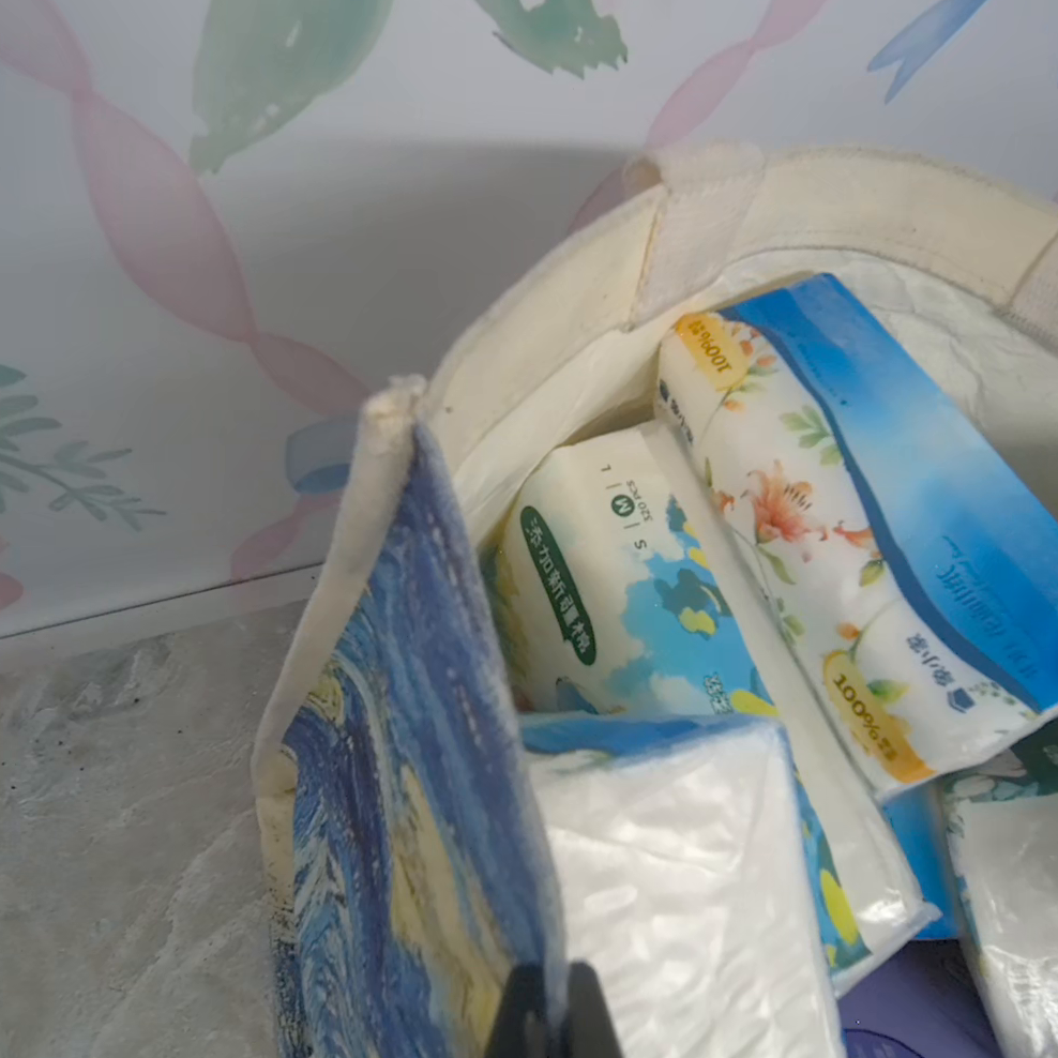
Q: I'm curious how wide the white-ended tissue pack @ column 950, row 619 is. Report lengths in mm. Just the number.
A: 72
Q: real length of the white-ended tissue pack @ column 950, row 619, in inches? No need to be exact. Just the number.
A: 5
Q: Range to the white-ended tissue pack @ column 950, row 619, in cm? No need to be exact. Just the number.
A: 17
